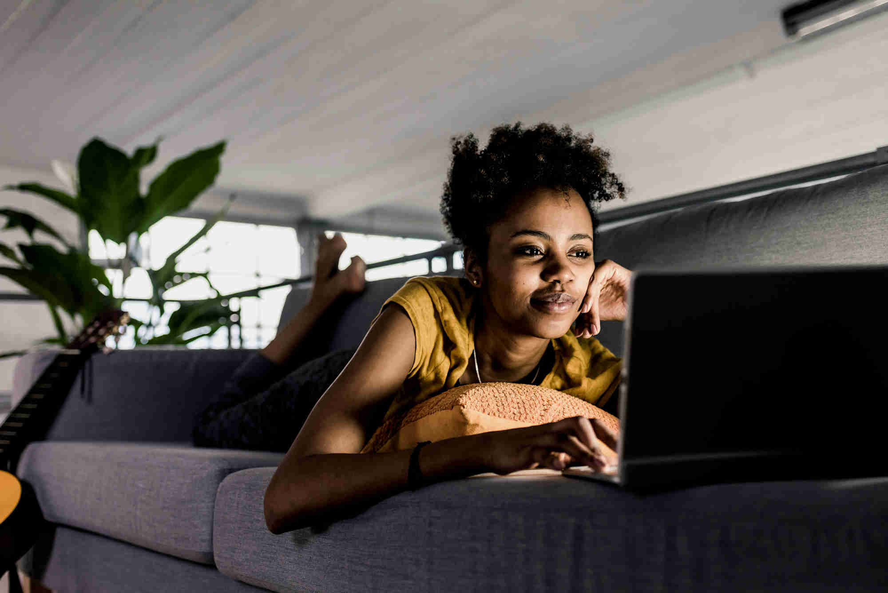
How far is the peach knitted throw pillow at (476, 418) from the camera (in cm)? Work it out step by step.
Endpoints: (367, 442), (619, 423)
True span ≈ 29.9 cm
Span in pixels = √((619 − 367)² + (442 − 423)²) = 253 px
Focal length ≈ 800 px
Distance = focal length × true span / span in pixels = 800 × 29.9 / 253 = 94.5 cm
